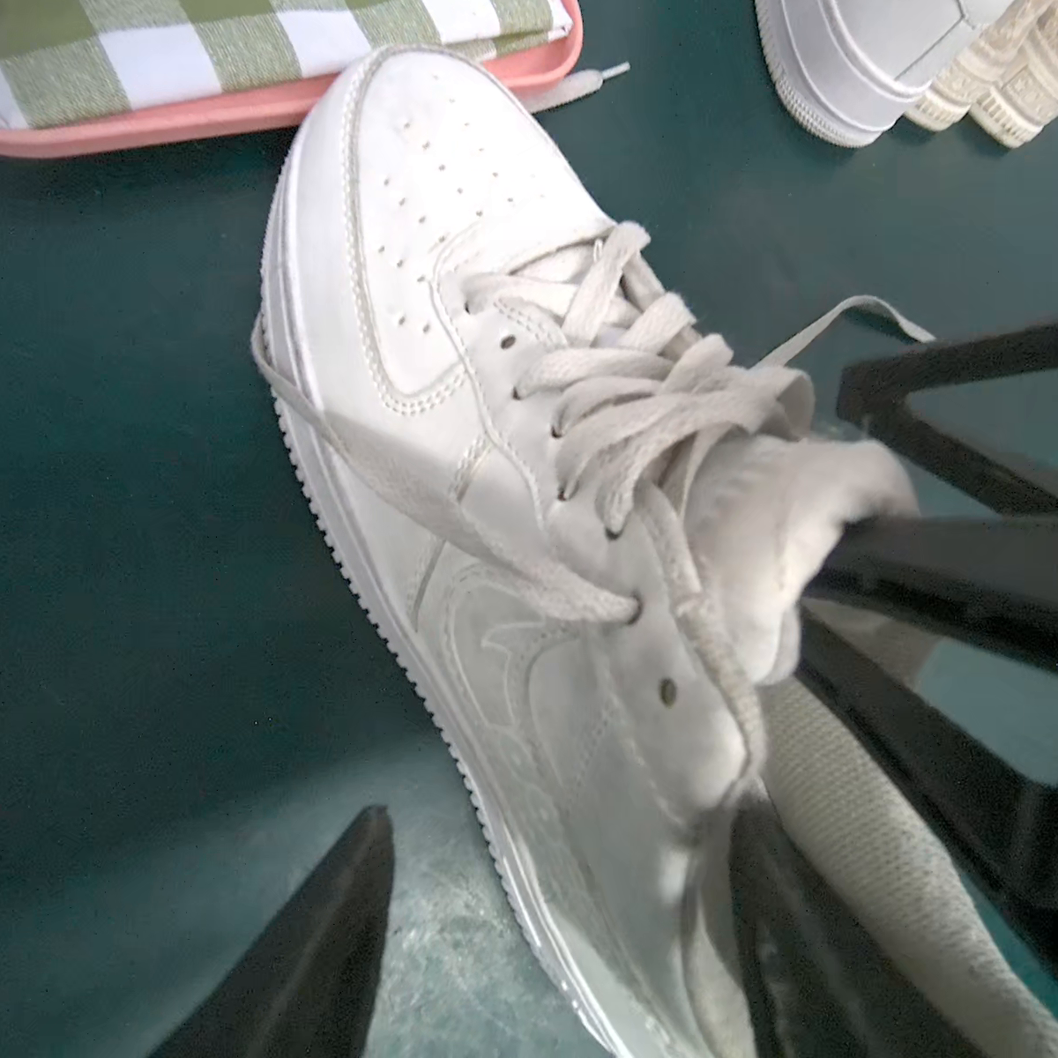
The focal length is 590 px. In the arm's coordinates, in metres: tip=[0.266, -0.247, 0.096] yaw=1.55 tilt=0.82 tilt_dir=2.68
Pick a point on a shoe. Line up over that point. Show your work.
Shoe: pixel (858, 56)
Where the gripper would land: (492, 805)
Offset right in the picture ≈ 0.157 m
Offset up in the picture ≈ 0.272 m
Picture right, in the arm's axes = (cos(yaw), sin(yaw)) = (cos(1.55), sin(1.55)) = (0.021, 1.000)
Picture up, in the arm's axes = (-sin(yaw), cos(yaw)) = (-1.000, 0.021)
Move = offset right × picture right + offset up × picture up = 0.157 × (0.021, 1.000) + 0.272 × (-1.000, 0.021) = (-0.269, 0.163) m
Target = tip + move = (0.266, -0.247) + (-0.269, 0.163) = (-0.003, -0.084) m
Length of the move = √((-0.269)² + 0.163²) = 0.315 m
Lined up to begin with (within 0.02 m)? 0.315 ≥ 0.02, so no
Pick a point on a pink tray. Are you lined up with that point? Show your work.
Pink tray: pixel (264, 108)
Where the gripper would land: (492, 805)
Offset right in the picture ≈ -0.066 m
Offset up in the picture ≈ 0.172 m
Picture right, in the arm's axes = (cos(yaw), sin(yaw)) = (cos(1.55), sin(1.55)) = (0.021, 1.000)
Picture up, in the arm's axes = (-sin(yaw), cos(yaw)) = (-1.000, 0.021)
Move = offset right × picture right + offset up × picture up = -0.066 × (0.021, 1.000) + 0.172 × (-1.000, 0.021) = (-0.173, -0.062) m
Target = tip + move = (0.266, -0.247) + (-0.173, -0.062) = (0.093, -0.309) m
Length of the move = √((-0.173)² + (-0.062)²) = 0.184 m
Lined up (within 0.02 m)? 0.184 ≥ 0.02, so no
